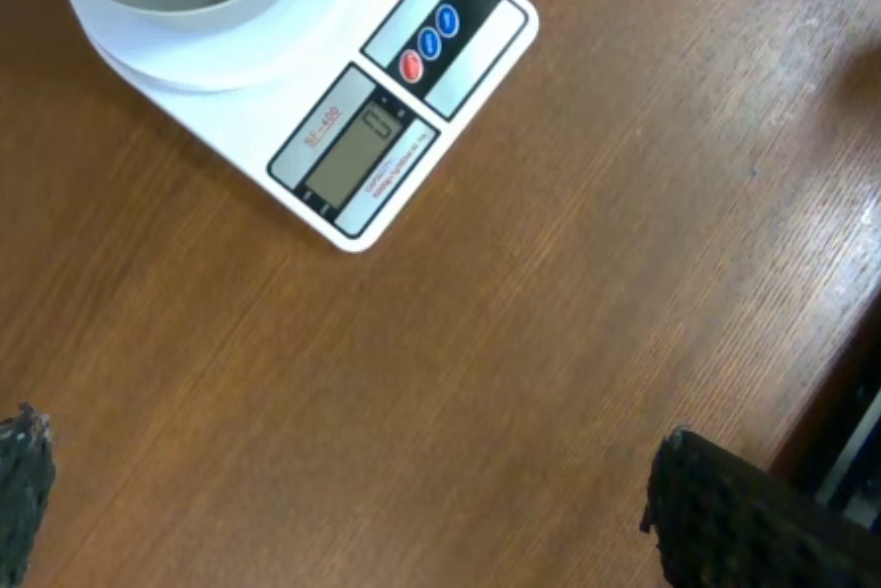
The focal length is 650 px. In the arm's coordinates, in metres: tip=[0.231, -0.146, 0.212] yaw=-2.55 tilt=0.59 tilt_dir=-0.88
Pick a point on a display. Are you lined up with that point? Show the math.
Display: pixel (371, 133)
Going straight down, the gripper lands at: (387, 361)
Error right in the image: about -0.008 m
Error up in the image: about 0.109 m
Image right, in the arm's axes = (cos(yaw), sin(yaw)) = (cos(-2.55), sin(-2.55)) = (-0.830, -0.558)
Image up, in the arm's axes = (-sin(yaw), cos(yaw)) = (0.558, -0.830)
Move = error right * image right + error up * image up = -0.008 * (-0.830, -0.558) + 0.109 * (0.558, -0.830) = (0.067, -0.086) m
Goal = tip + move = (0.231, -0.146) + (0.067, -0.086) = (0.298, -0.232) m
Distance to move = sqrt(0.067^2 + (-0.086)^2) = 0.109 m
Lined up (within 0.02 m)? 0.109 >= 0.02, so no
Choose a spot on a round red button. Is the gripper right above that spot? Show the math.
Round red button: pixel (410, 62)
Going straight down, the gripper lands at: (387, 361)
Error right in the image: about 0.011 m
Error up in the image: about 0.145 m
Image right, in the arm's axes = (cos(yaw), sin(yaw)) = (cos(-2.55), sin(-2.55)) = (-0.830, -0.558)
Image up, in the arm's axes = (-sin(yaw), cos(yaw)) = (0.558, -0.830)
Move = error right * image right + error up * image up = 0.011 * (-0.830, -0.558) + 0.145 * (0.558, -0.830) = (0.072, -0.126) m
Goal = tip + move = (0.231, -0.146) + (0.072, -0.126) = (0.303, -0.272) m
Distance to move = sqrt(0.072^2 + (-0.126)^2) = 0.145 m
Lined up (within 0.02 m)? 0.145 >= 0.02, so no
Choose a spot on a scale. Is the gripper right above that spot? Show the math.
Scale: pixel (331, 94)
Going straight down, the gripper lands at: (387, 361)
Error right in the image: about -0.027 m
Error up in the image: about 0.128 m
Image right, in the arm's axes = (cos(yaw), sin(yaw)) = (cos(-2.55), sin(-2.55)) = (-0.830, -0.558)
Image up, in the arm's axes = (-sin(yaw), cos(yaw)) = (0.558, -0.830)
Move = error right * image right + error up * image up = -0.027 * (-0.830, -0.558) + 0.128 * (0.558, -0.830) = (0.094, -0.091) m
Goal = tip + move = (0.231, -0.146) + (0.094, -0.091) = (0.325, -0.237) m
Distance to move = sqrt(0.094^2 + (-0.091)^2) = 0.131 m
Lined up (within 0.02 m)? 0.131 >= 0.02, so no
